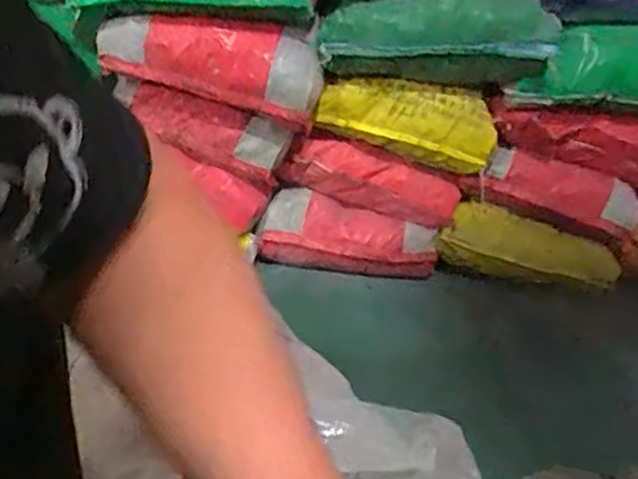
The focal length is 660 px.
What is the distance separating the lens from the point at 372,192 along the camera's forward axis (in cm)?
120.9

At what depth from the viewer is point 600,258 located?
1.23 m

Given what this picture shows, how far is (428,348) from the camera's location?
3.918 feet

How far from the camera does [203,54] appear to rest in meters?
0.99

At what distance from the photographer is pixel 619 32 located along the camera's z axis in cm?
109.2

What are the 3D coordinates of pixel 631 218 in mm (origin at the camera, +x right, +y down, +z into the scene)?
(570, -38, 1202)

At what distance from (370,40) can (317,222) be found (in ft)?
1.17

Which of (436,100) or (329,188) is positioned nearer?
(436,100)

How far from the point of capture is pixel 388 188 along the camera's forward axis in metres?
1.20

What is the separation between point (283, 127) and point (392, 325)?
420mm

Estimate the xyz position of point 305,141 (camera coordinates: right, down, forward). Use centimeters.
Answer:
(-2.4, -17.2, 115.8)

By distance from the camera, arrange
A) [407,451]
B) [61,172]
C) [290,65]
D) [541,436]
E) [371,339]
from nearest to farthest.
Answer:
1. [61,172]
2. [407,451]
3. [290,65]
4. [541,436]
5. [371,339]

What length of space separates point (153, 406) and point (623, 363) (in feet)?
3.17

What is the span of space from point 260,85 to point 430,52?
263 millimetres

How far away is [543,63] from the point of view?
999 millimetres

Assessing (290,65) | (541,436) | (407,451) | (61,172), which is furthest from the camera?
(541,436)

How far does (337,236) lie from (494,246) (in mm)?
291

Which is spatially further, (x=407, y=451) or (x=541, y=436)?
(x=541, y=436)

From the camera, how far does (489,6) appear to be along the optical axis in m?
0.90

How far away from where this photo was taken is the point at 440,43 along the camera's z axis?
974mm

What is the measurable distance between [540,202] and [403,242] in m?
0.26

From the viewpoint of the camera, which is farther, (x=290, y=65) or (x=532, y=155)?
(x=532, y=155)

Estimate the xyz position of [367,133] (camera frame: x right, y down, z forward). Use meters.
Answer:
(0.082, -0.181, 1.120)
